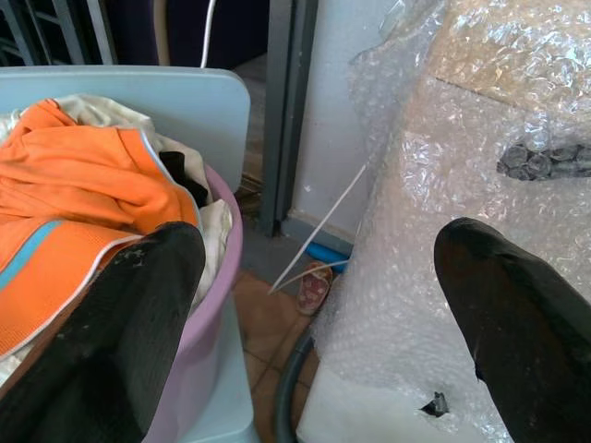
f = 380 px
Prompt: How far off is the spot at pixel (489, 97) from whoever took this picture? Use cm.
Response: The depth is 17.6 cm.

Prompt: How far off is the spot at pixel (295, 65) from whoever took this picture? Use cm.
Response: The depth is 83.2 cm.

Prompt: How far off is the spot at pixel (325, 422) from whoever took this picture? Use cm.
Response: The depth is 52.7 cm.

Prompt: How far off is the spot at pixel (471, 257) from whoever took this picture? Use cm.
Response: The depth is 8.5 cm.

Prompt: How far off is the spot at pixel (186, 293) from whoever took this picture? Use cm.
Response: The depth is 9.2 cm.

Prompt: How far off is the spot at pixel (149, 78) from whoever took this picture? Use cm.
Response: The depth is 43.3 cm.

